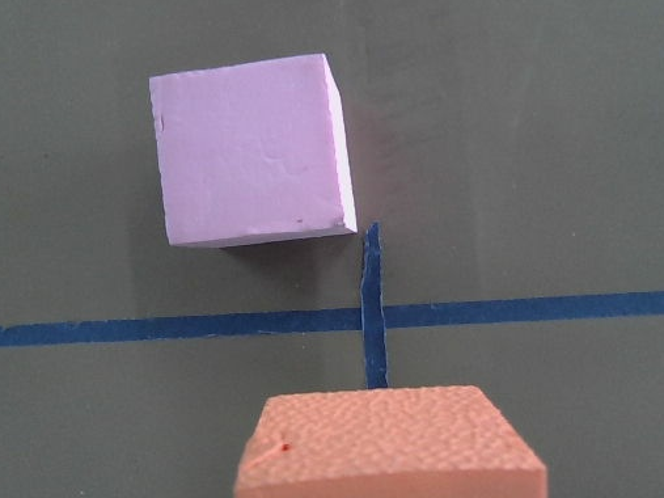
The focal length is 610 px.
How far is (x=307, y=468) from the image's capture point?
116mm

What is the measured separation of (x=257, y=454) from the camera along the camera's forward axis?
123mm

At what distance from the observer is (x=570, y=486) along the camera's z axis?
0.832 ft

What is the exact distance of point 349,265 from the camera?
0.866 ft

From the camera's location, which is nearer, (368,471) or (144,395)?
(368,471)

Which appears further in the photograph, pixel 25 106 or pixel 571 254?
pixel 25 106

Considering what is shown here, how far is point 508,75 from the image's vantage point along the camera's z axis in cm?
25.9

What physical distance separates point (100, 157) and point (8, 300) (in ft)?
0.253

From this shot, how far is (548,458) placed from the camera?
0.255 metres

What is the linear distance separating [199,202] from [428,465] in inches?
5.10

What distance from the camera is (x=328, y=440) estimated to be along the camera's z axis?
0.126 m

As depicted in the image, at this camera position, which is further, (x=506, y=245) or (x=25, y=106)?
(x=25, y=106)

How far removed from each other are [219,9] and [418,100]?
3.85 inches

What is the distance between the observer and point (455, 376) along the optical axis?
259mm

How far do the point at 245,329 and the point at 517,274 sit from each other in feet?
0.394

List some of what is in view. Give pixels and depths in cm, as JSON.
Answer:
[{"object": "orange block", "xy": [390, 475], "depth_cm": 11.3}, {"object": "pink block", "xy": [252, 147], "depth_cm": 21.0}]

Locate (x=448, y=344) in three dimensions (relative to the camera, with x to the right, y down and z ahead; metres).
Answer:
(0.050, 0.041, 0.259)

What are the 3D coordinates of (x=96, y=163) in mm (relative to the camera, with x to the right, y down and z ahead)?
(-106, -39, 276)
